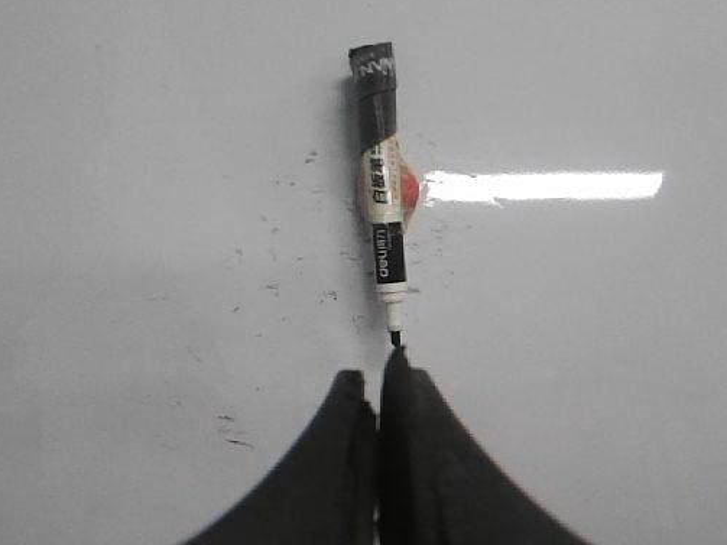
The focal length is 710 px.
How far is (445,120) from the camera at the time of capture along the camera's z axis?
34.0 cm

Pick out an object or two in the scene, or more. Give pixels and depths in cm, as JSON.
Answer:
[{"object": "whiteboard", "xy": [674, 379], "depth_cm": 34.8}, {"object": "black-and-white marker", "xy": [382, 182], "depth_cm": 31.6}]

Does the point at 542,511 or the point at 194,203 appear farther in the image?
the point at 194,203

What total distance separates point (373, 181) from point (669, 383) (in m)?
0.18

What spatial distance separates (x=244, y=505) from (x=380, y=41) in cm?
29.1

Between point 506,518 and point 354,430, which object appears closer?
point 506,518

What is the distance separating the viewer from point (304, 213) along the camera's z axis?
13.50 inches

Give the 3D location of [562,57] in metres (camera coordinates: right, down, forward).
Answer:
(0.096, -0.103, 0.337)

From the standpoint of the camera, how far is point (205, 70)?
33.7cm

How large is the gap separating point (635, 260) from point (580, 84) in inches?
3.54

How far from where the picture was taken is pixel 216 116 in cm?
33.9

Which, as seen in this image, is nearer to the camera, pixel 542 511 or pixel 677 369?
pixel 542 511

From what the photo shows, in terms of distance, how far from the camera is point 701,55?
336mm

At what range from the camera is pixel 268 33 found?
1.100ft

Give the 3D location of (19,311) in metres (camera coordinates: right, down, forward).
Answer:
(-0.164, 0.018, 0.346)

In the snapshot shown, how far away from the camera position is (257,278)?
0.34 m

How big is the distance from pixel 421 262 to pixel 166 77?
0.15 meters

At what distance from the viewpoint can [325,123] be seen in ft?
1.11
